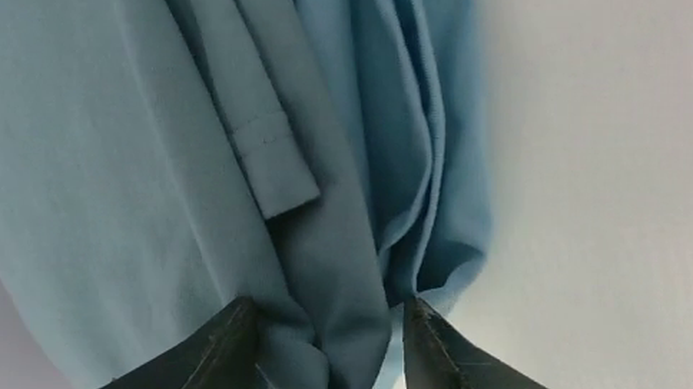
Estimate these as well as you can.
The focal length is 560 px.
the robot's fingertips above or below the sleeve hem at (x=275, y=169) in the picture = below
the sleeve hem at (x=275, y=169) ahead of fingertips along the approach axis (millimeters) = 19
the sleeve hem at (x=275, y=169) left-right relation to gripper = left
